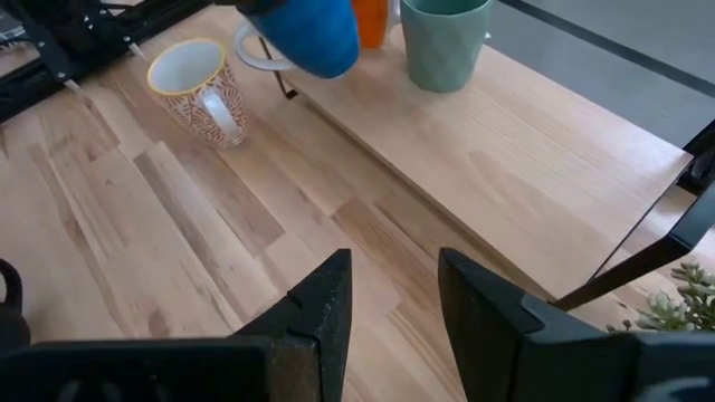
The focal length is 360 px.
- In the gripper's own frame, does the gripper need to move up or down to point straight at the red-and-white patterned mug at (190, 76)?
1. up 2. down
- 1. up
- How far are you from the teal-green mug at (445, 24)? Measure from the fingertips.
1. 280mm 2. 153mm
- 1. 280mm
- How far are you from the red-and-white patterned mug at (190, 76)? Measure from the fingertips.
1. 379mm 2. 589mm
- 1. 379mm
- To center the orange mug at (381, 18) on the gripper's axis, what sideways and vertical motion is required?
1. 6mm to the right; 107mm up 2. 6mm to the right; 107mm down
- 1. 6mm to the right; 107mm up
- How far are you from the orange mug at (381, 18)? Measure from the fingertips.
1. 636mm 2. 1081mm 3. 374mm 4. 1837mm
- 3. 374mm
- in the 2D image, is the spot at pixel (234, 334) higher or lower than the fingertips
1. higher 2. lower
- 2. lower
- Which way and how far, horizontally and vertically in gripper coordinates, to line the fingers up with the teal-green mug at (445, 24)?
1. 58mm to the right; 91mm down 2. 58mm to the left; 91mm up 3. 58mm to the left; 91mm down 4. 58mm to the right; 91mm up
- 4. 58mm to the right; 91mm up
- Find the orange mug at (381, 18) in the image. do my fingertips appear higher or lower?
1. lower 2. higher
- 1. lower
